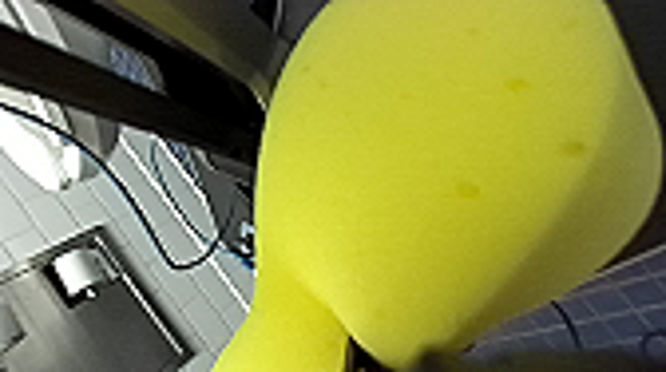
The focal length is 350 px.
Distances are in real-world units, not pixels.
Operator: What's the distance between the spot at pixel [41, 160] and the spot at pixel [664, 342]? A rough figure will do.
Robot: ~107 centimetres.
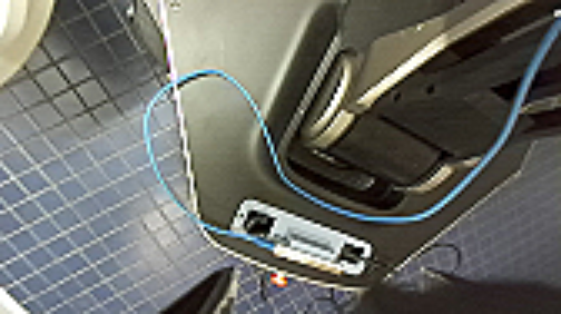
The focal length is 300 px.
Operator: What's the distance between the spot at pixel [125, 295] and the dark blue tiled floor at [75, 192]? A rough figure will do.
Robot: ~30 centimetres.
